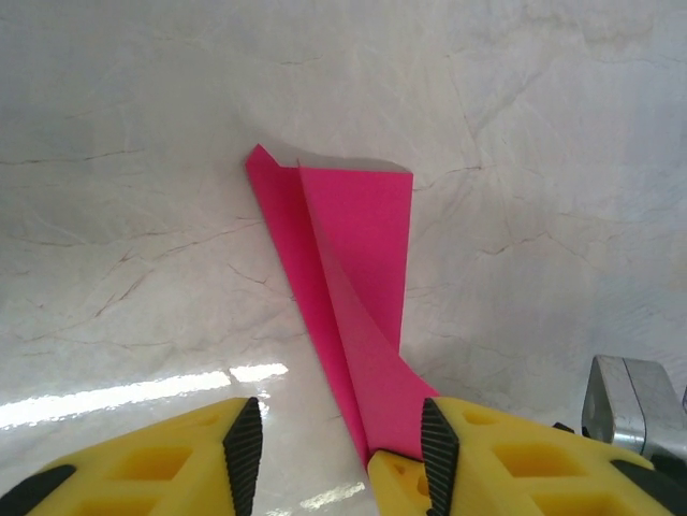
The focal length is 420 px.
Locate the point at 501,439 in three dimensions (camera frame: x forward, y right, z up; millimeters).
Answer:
(70, 27, -30)

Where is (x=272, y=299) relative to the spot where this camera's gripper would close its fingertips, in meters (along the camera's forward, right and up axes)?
(0.072, -0.026, 0.020)

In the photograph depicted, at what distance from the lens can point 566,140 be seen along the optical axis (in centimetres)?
26.1

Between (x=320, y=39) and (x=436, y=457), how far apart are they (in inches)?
5.60

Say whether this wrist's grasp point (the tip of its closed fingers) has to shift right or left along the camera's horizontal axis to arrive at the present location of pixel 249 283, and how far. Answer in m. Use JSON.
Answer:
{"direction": "left", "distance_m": 0.034}

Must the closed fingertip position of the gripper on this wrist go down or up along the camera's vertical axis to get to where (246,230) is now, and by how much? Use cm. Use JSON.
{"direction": "up", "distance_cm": 4.6}

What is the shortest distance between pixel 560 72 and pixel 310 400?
9.06 inches

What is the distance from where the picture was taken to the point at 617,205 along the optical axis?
0.320m

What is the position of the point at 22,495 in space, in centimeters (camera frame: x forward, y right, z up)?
(5.7, -4.3, -3.2)

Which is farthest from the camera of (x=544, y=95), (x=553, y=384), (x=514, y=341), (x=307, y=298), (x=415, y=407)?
(x=553, y=384)

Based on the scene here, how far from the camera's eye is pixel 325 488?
0.203 m

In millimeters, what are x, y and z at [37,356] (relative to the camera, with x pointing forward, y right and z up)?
(124, -89, -29)

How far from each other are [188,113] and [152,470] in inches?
4.13

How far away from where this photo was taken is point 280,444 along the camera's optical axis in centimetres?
18.2

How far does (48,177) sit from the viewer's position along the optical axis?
117 millimetres

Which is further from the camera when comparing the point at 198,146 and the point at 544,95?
the point at 544,95

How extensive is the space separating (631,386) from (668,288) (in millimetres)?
354

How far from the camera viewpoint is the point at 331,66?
0.523 ft

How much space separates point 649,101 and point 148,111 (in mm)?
356

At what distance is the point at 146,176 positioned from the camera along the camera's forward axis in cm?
13.1

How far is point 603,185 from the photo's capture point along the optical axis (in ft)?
0.987

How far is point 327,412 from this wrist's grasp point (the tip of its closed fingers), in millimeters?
107

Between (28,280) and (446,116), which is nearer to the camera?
(28,280)

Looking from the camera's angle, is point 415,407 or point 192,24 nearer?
point 192,24

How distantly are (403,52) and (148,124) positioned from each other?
4.27 inches

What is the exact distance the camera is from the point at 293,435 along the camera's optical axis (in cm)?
18.5

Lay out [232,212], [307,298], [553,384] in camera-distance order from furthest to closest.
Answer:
[553,384]
[307,298]
[232,212]
